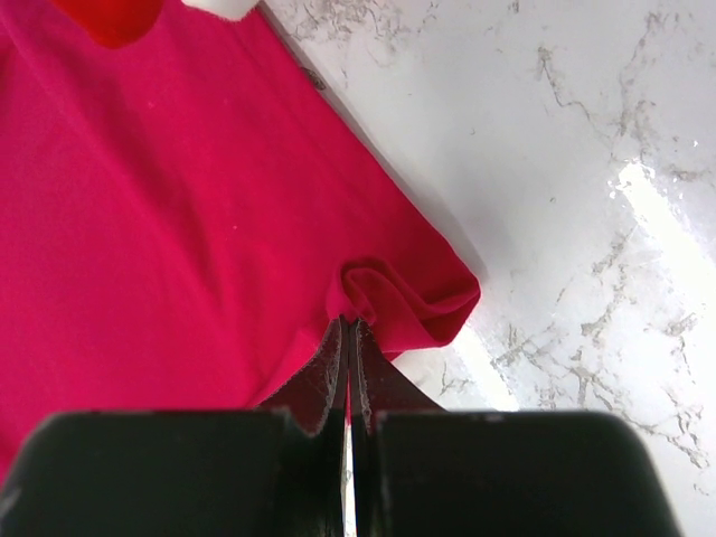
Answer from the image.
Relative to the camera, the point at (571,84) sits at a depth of 14.7 centimeters.
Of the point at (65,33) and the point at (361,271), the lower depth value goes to the point at (361,271).
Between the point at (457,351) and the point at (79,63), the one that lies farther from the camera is the point at (79,63).
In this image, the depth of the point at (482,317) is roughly 18.3 centimeters.
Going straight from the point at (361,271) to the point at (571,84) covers 9.9 centimeters.
